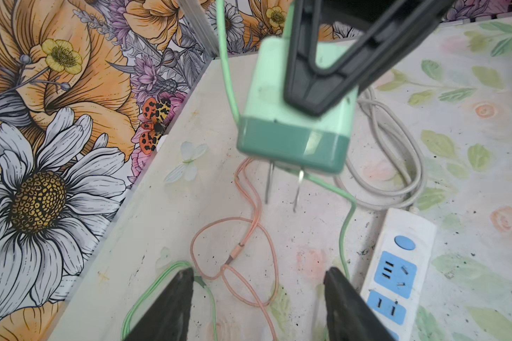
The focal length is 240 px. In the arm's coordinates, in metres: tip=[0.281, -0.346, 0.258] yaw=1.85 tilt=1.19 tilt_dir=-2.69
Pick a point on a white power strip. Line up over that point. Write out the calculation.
White power strip: at (399, 263)
Going straight down, the gripper lands at: (342, 331)
Error right in the picture: about 0.076 m
Error up in the picture: about 0.052 m
Picture right, in the arm's axes = (cos(yaw), sin(yaw)) = (cos(1.85), sin(1.85)) = (-0.276, 0.961)
Picture up, in the arm's axes = (-sin(yaw), cos(yaw)) = (-0.961, -0.276)
Move = error right * picture right + error up * picture up = 0.076 * (-0.276, 0.961) + 0.052 * (-0.961, -0.276) = (-0.071, 0.059) m
New position = tip + move = (0.281, -0.346) + (-0.071, 0.059) = (0.210, -0.287) m
Distance to move = sqrt((-0.071)^2 + 0.059^2) = 0.092 m
Lined up before the move (within 0.02 m)? 0.092 >= 0.02, so no
